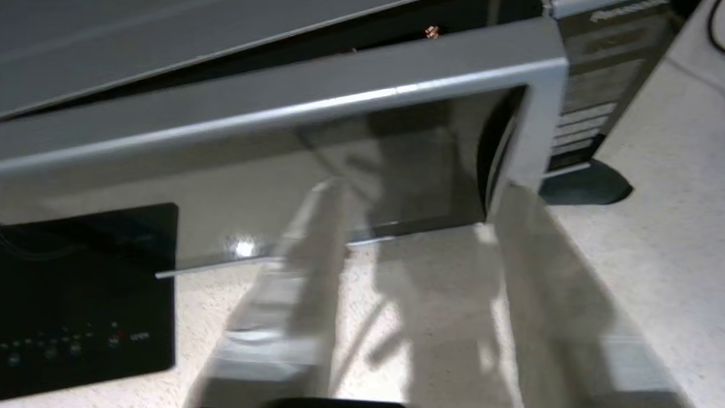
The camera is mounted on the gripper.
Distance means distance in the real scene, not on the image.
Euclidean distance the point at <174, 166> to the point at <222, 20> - 9 cm
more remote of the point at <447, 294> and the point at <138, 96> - the point at <447, 294>
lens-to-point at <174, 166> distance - 27 cm
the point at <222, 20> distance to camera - 25 cm
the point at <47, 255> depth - 57 cm
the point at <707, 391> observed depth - 39 cm
